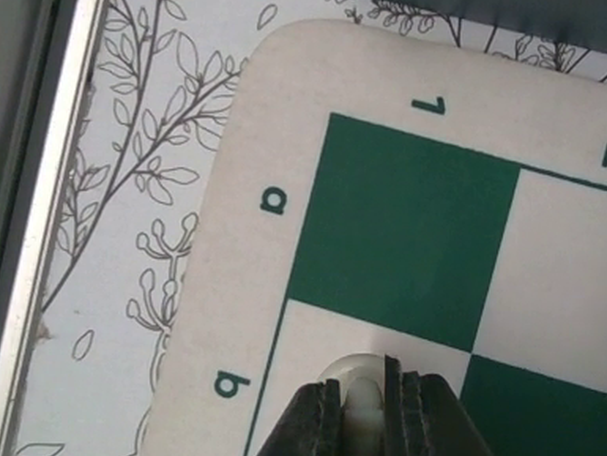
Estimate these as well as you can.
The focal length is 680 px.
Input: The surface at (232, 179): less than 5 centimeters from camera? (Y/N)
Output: N
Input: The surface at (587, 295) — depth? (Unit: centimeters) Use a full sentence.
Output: From the look of it, the surface at (587, 295) is 12 centimeters from the camera.
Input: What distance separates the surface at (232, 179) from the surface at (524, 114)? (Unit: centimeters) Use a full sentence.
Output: The distance separating the surface at (232, 179) and the surface at (524, 114) is roughly 6 centimeters.
